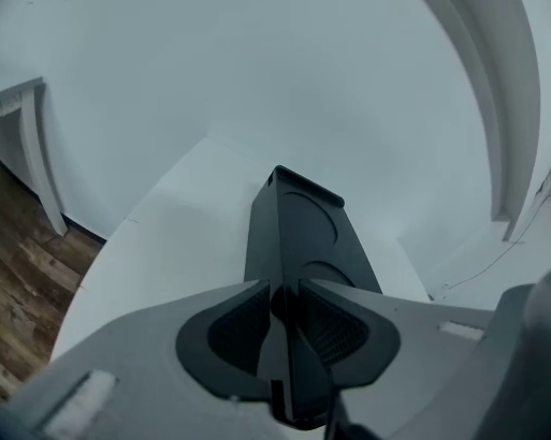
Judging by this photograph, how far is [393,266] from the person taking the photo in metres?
0.437

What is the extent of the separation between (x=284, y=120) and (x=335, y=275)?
0.963 feet

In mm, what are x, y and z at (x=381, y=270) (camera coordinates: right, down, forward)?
(274, 138, 370)

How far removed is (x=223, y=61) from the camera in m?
0.205

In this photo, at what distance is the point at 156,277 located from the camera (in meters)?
0.122

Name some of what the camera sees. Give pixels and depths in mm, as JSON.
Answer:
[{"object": "box", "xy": [310, 228], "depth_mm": 168}]

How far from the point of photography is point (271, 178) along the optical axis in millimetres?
221

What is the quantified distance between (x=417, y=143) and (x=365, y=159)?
152 mm

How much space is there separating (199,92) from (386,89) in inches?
14.94

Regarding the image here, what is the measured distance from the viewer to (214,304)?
76mm

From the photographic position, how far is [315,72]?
0.727 feet

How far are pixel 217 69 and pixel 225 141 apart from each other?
14.5cm

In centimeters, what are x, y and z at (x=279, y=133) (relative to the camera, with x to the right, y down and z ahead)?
(0.8, -18.0, 30.9)

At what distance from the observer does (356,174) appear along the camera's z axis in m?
0.375

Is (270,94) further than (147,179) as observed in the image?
No

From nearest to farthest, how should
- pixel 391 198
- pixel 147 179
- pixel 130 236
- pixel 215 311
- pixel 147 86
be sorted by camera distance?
pixel 215 311 < pixel 130 236 < pixel 147 86 < pixel 147 179 < pixel 391 198

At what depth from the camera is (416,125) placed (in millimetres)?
271

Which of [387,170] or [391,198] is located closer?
[387,170]
